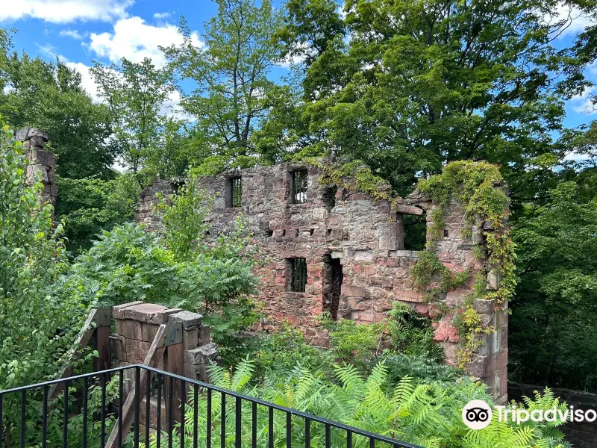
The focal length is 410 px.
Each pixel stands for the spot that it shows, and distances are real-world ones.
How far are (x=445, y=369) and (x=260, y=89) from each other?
1600 cm

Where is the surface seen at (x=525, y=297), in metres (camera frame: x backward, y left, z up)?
(-11.70, -6.51, -2.11)

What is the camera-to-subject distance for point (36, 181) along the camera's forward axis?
4.44 metres

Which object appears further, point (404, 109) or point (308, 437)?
point (404, 109)

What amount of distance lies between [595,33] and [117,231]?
563 inches

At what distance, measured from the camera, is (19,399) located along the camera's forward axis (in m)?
4.18

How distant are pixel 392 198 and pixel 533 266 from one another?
5.17 metres

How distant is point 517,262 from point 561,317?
2.91 meters

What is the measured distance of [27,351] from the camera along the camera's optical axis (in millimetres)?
4191

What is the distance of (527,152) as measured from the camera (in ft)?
40.7

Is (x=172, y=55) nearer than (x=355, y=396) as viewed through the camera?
No

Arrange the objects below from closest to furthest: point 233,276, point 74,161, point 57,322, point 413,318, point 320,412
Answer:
point 320,412 → point 57,322 → point 233,276 → point 413,318 → point 74,161

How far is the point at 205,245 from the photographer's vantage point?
1195 centimetres

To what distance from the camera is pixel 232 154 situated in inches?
706

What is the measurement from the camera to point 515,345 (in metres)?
13.0

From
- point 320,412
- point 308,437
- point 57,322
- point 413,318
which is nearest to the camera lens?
point 308,437

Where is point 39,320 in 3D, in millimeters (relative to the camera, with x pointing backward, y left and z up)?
(-4227, 2717, -1015)

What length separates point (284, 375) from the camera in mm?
6041

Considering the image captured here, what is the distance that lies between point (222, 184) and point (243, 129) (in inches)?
329

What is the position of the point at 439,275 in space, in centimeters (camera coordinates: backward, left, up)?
(-788, -274, -99)

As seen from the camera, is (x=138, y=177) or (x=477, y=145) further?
(x=138, y=177)

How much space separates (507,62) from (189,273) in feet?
38.6

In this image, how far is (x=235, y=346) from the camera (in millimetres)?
6856
